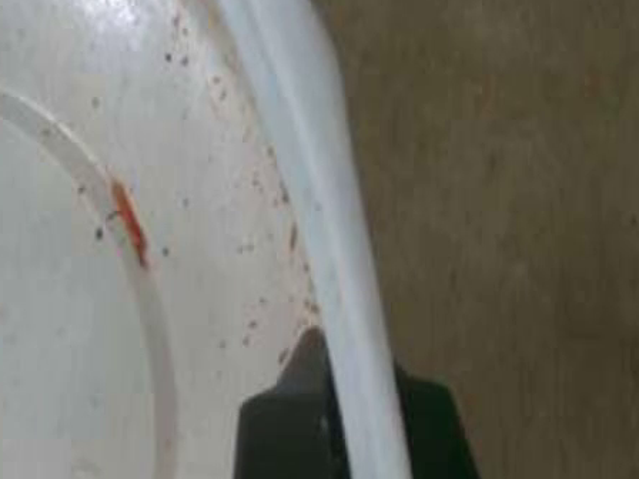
Input: Given 2000 mm, is pixel <345, 43> nearer the camera than that? (Y/N)
Output: Y
Input: Between pixel <585, 101> and pixel <345, 43>, what's the distance, in millimetres?
Output: 234
Input: How far from the camera would you say pixel <565, 257> is, in millimetres?
Output: 683
Input: Guess how far pixel <585, 101> is from the lens. Answer in millimetres.
Output: 677
Input: I'm wondering how far pixel <420, 288> is from pixel <606, 458>. Answer in millimetres.
Output: 214
Input: I want to know how far pixel <420, 288> is from the camera. Answer in millimetres.
Output: 725
